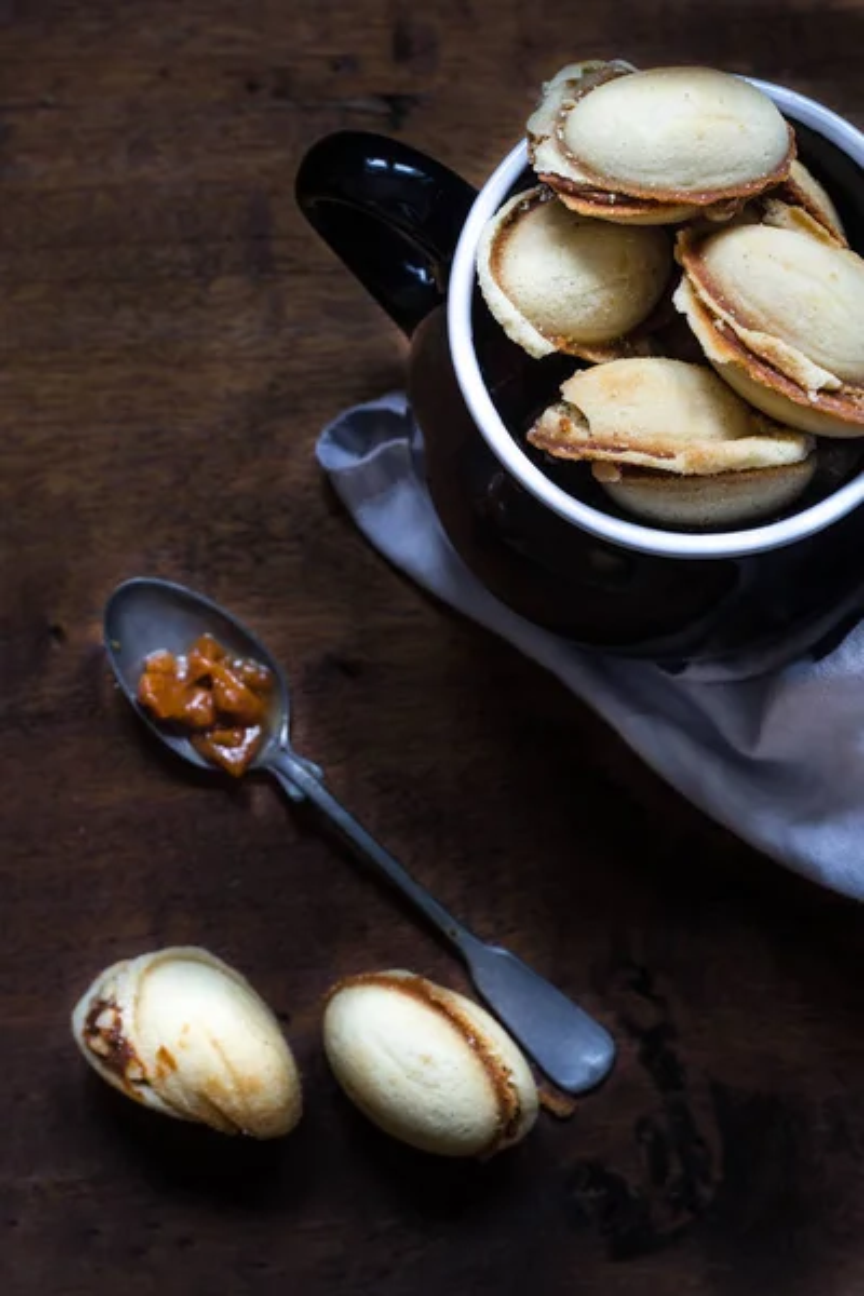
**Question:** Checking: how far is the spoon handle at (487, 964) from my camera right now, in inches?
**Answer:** Approximately 18.3 in.

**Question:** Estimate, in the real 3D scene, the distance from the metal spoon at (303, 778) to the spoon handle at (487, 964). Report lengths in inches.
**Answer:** The distance is about 1.9 in.

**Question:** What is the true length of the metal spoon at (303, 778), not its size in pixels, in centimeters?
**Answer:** I make the metal spoon at (303, 778) about 13.0 cm.

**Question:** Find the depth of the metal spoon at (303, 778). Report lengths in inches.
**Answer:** About 18.3 in.

